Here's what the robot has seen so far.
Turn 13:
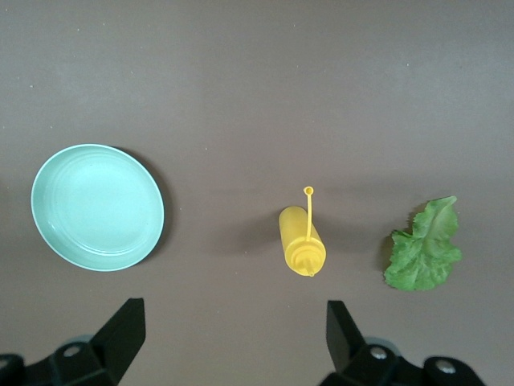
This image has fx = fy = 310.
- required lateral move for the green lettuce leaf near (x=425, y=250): right
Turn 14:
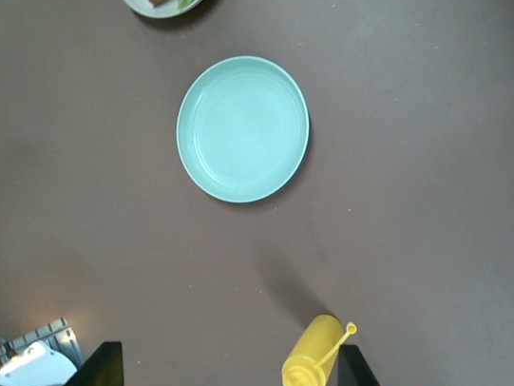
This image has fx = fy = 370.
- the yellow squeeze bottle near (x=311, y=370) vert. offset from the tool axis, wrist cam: down by 12.1 centimetres
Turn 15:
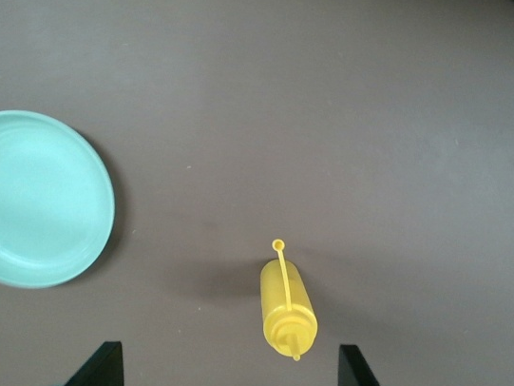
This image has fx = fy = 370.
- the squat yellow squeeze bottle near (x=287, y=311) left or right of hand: right
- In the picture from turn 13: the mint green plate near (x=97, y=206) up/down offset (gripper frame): up by 0.4 centimetres
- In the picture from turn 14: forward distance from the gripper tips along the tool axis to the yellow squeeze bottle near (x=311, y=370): 20.0 centimetres
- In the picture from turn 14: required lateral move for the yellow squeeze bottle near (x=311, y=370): right
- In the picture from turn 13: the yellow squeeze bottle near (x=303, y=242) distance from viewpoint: 35.2 centimetres
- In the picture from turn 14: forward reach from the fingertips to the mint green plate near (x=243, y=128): 38.3 centimetres
